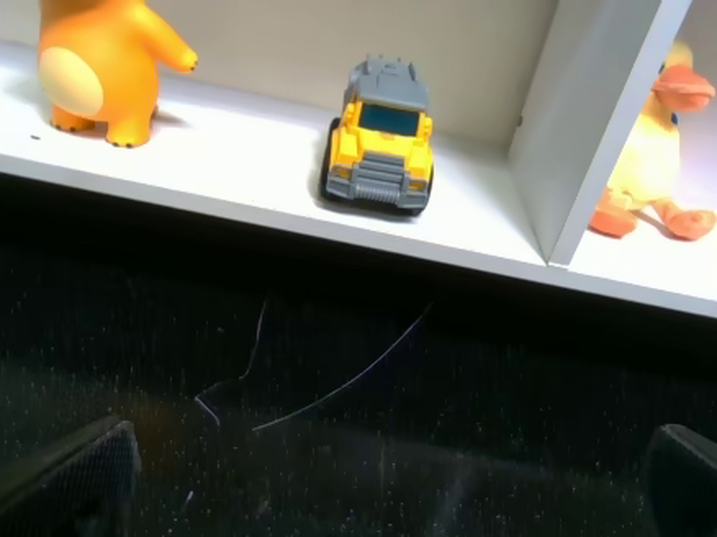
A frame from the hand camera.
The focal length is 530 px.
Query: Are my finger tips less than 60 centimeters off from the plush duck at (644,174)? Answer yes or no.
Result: yes
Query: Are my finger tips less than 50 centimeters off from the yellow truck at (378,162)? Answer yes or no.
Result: yes
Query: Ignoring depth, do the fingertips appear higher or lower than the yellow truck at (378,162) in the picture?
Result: lower
